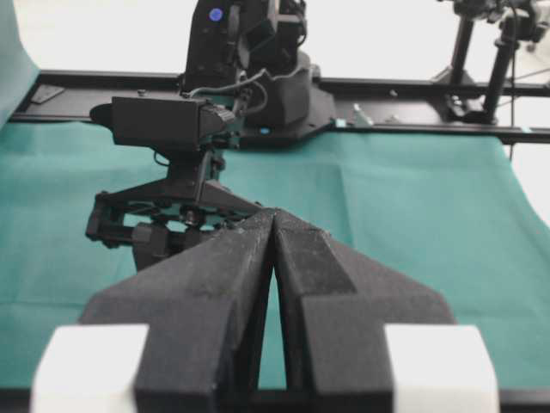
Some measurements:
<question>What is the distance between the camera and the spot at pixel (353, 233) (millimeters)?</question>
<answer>It's about 538 millimeters away.</answer>
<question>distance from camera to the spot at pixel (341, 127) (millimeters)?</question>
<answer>691 millimeters.</answer>
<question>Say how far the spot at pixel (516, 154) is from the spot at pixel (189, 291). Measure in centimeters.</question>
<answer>Estimated: 71.9 centimeters.</answer>
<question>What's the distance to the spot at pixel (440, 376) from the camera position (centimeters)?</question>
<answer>It's roughly 5.0 centimeters from the lens.</answer>
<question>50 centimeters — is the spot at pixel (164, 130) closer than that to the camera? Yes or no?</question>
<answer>yes</answer>
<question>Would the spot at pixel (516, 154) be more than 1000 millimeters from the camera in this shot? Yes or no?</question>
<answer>no</answer>
